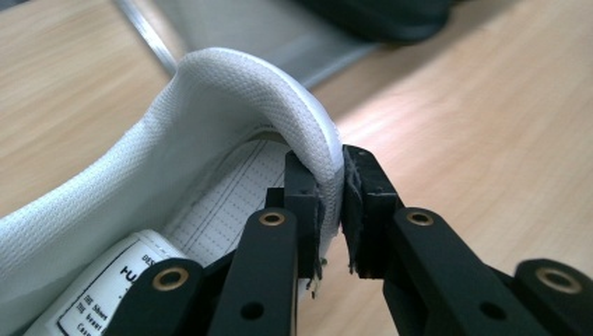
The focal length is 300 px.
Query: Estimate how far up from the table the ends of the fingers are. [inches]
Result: The fingertips are 3.8 in off the table.
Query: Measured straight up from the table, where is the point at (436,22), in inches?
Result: Measured up from the table, the point at (436,22) is at 1.4 in.
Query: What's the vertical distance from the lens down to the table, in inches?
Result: The lens's height over the table is 8.0 in.
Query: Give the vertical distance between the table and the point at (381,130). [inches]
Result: Measured up from the table, the point at (381,130) is at 0.0 in.
